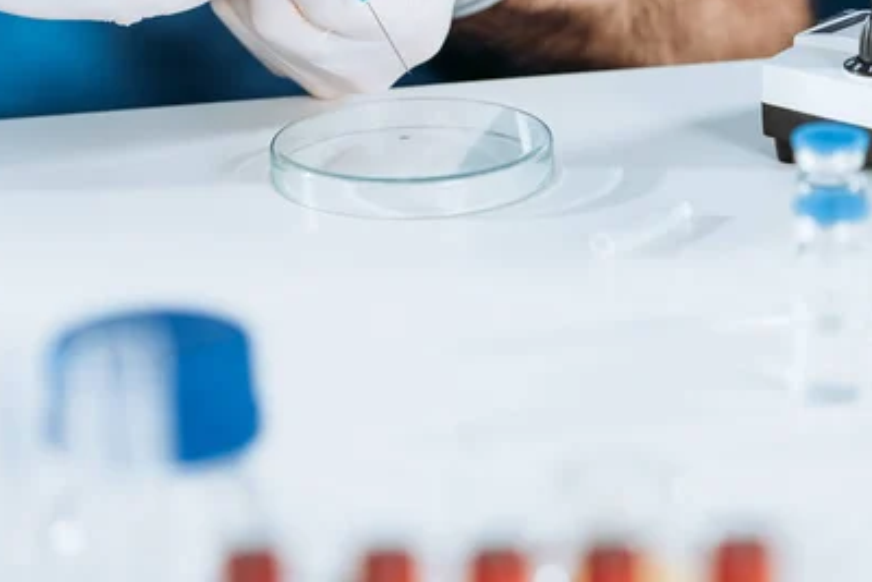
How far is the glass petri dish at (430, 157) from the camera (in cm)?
113.2
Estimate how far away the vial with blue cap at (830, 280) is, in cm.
100.0
